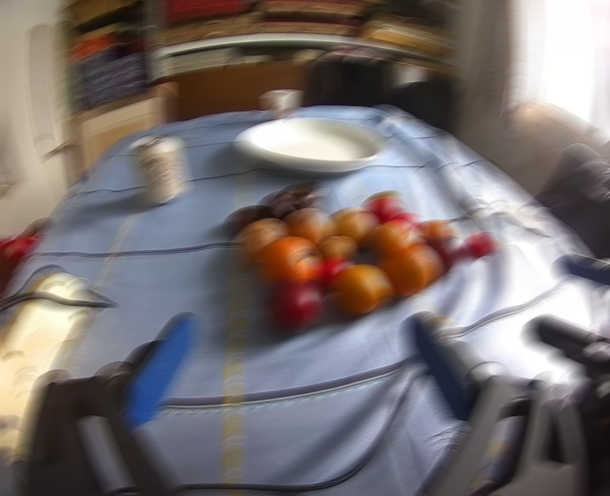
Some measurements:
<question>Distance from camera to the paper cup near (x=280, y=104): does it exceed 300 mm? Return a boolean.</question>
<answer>True</answer>
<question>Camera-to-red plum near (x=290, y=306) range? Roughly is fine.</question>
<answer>166 mm</answer>
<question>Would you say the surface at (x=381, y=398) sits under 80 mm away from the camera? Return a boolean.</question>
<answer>False</answer>
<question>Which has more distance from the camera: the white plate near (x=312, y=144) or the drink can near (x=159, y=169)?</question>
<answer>The white plate</answer>
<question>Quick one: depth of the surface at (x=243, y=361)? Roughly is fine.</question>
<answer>160 mm</answer>
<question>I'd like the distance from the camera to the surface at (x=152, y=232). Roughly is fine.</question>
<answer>275 mm</answer>
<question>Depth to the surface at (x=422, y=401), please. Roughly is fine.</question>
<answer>128 mm</answer>
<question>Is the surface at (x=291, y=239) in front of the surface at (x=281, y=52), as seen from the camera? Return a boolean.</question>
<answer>True</answer>
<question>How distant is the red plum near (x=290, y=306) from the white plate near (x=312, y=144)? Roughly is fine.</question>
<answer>400 mm</answer>
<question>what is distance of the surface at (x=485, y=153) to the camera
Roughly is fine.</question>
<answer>1328 mm</answer>
